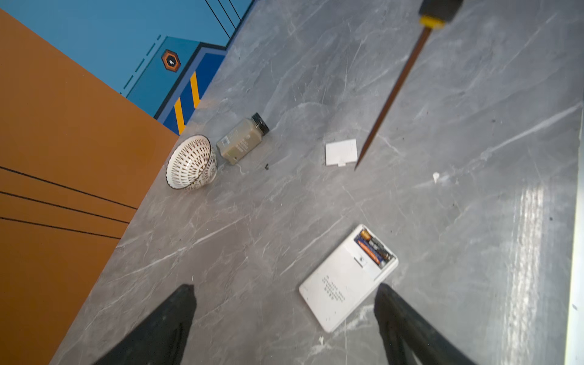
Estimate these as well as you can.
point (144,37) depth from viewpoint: 45.2 cm
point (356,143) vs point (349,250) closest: point (349,250)
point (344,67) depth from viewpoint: 41.3 cm
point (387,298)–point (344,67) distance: 42.3 cm
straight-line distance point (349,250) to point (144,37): 57.8 cm
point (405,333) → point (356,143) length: 29.5 cm
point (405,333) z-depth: 7.3 cm
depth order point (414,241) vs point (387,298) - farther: point (414,241)
